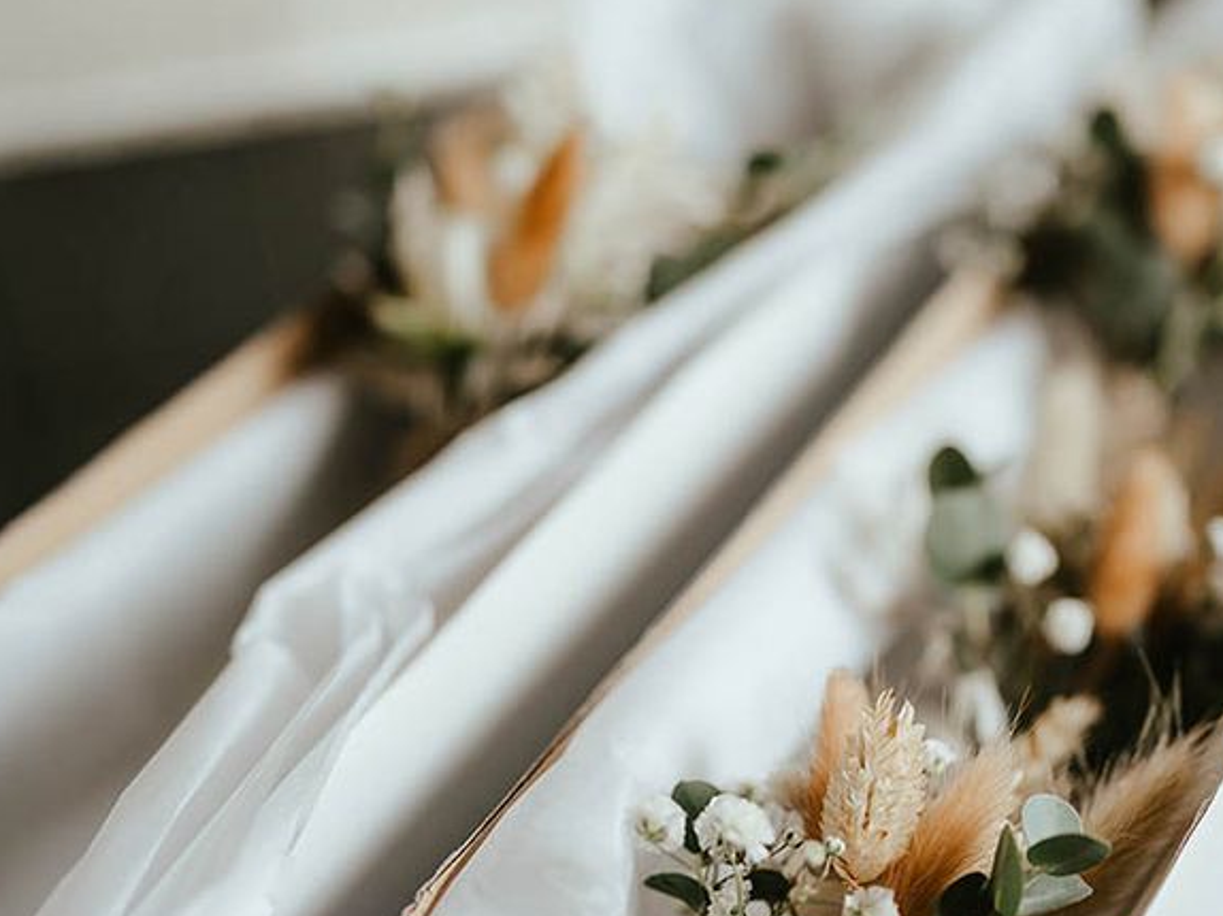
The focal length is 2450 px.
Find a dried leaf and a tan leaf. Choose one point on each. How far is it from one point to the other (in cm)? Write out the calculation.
Dried leaf: at (535, 229), depth ≈ 48.5 cm
Tan leaf: at (1138, 544), depth ≈ 44.2 cm
Offset in the image plane ≈ 13.0 cm
Depth offset = 48.5 - 44.2 = 4.3 cm
Distance = sqrt(offset in the image plane^2 + depth offset^2) = sqrt(13.0^2 + 4.3^2) = 13.7 cm
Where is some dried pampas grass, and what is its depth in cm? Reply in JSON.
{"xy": [1134, 840], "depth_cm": 38.5}
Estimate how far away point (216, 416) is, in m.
0.490
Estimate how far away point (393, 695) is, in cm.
39.4
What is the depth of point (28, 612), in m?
0.438
